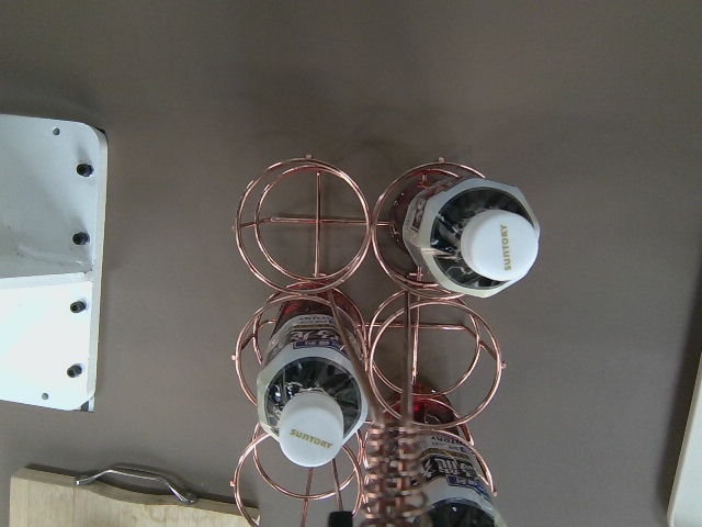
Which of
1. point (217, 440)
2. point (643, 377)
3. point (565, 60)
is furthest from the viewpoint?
point (217, 440)

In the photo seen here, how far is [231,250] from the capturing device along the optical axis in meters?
0.448

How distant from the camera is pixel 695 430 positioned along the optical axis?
0.435 metres

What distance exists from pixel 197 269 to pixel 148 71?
0.568 feet

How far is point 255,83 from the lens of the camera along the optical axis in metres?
0.428

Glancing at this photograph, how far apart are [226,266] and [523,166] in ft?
0.876

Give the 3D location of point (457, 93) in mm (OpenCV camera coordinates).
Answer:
(87, -141, 417)

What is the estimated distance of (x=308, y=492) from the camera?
18.49 inches

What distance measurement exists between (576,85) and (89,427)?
52.6 centimetres

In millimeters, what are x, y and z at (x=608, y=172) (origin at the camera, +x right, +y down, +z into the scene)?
(209, -76, 416)

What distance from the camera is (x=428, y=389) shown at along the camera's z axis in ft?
1.467

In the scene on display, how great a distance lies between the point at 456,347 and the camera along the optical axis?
444mm

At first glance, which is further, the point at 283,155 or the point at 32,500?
the point at 32,500

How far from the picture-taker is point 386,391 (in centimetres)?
45.2

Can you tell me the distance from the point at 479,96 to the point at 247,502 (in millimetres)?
417

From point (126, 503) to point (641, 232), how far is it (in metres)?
0.511

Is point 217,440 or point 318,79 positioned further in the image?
point 217,440

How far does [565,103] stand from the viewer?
0.412 metres

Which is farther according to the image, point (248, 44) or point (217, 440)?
point (217, 440)

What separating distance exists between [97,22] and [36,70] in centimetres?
6.9

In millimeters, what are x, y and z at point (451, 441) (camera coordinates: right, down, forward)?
(66, 116, 337)

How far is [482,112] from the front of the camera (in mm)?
417

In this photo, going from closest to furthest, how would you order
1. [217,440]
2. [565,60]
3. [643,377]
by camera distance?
[565,60]
[643,377]
[217,440]
